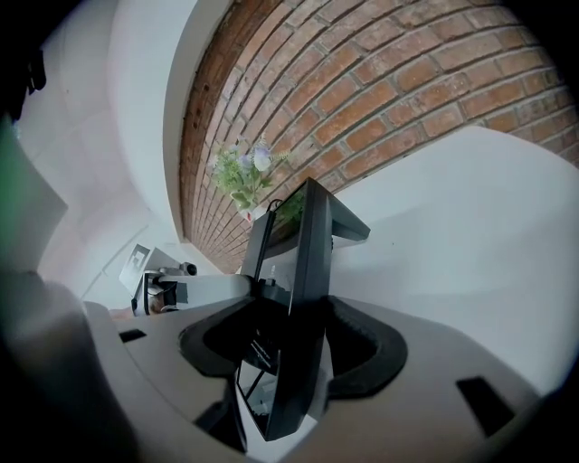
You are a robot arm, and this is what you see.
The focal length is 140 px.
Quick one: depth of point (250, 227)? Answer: Close to 0.798 m.
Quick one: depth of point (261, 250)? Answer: Close to 0.119 m.
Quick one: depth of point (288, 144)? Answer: Close to 0.377 m.
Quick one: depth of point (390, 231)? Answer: Close to 0.153 m.
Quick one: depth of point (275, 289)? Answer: Close to 0.095 m.
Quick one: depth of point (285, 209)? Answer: Close to 0.120 m.
